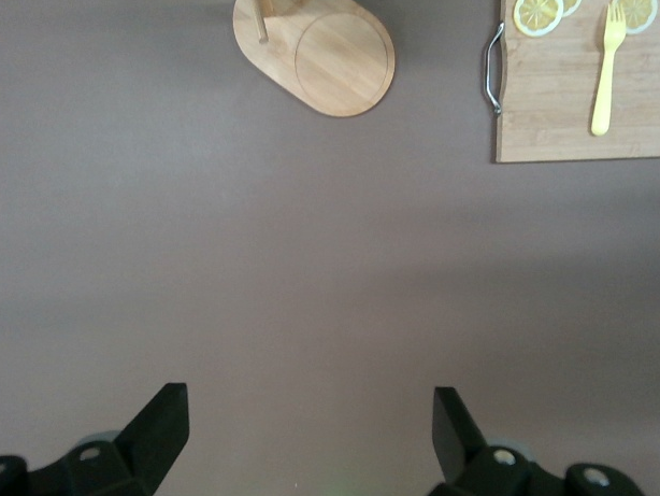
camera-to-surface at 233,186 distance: 22.5 in
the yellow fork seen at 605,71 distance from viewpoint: 20.8 in
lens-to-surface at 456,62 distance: 21.5 in
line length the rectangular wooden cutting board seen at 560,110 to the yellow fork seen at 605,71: 2.8 in
